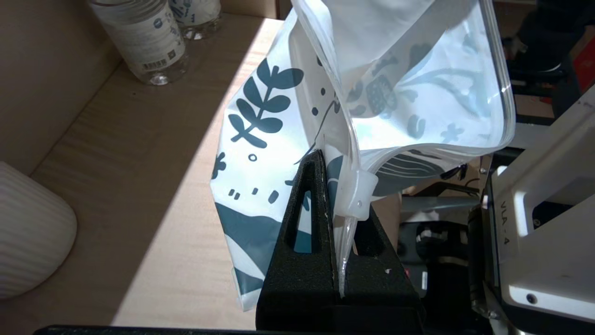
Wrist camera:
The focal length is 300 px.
What distance is the surface at (221,40) from the camera at?
39.0 centimeters.
depth of the surface at (41,269)
It's about 23.1 centimeters away.
From this vantage point, how far off is the surface at (87,92)?
About 33.8 centimeters.
How far into the scene is the surface at (73,33), counting from the camera?
Estimated at 30.7 centimeters.
How do the surface at (94,285) and the surface at (575,75) compare, which is closer to the camera?
The surface at (94,285).
Is the gap between the camera and the surface at (507,244) smaller than 80 centimeters?
Yes.
